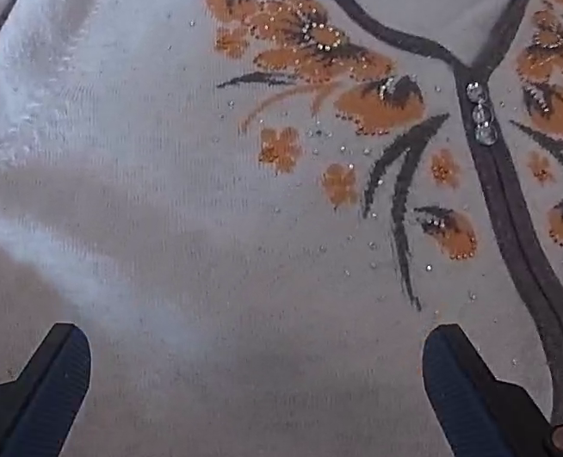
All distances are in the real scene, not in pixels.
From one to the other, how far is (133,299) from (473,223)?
0.13m

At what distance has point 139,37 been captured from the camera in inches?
8.70

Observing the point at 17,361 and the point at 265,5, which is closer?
the point at 17,361

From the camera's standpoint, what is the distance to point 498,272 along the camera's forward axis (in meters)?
0.20

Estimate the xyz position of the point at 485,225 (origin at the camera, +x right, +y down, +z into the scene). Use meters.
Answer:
(0.083, 0.000, 0.205)

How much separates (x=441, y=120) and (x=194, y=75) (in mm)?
110

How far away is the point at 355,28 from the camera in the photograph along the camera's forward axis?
9.59 inches

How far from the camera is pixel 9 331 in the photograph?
15.8cm

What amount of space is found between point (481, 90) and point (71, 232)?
0.19 m

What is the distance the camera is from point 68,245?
17.7 centimetres

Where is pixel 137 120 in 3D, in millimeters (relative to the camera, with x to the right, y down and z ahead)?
(-58, -43, 203)

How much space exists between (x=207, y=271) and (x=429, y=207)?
0.09 m

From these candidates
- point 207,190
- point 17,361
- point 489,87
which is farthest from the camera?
point 489,87

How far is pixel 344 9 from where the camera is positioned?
24.9 cm

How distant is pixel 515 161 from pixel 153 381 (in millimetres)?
175

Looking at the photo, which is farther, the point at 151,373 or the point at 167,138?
the point at 167,138

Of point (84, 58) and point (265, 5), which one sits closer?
point (84, 58)

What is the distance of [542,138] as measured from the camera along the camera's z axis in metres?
0.23

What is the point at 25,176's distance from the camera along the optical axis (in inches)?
7.27

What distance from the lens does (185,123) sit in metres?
0.21

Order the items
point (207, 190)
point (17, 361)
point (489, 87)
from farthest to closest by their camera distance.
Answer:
1. point (489, 87)
2. point (207, 190)
3. point (17, 361)

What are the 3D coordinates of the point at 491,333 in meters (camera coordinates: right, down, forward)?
(0.078, 0.040, 0.184)

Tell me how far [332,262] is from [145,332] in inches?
2.78
